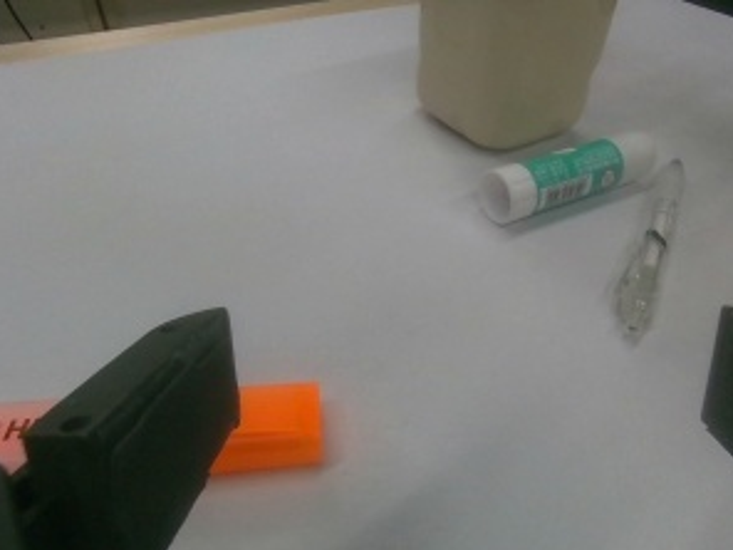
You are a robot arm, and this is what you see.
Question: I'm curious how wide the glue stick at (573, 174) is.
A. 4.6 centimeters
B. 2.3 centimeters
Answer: B

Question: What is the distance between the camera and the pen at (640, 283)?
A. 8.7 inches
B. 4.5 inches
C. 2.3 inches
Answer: A

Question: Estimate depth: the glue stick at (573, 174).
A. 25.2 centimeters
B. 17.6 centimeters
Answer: A

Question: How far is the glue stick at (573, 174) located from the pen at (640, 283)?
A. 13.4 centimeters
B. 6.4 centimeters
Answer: B

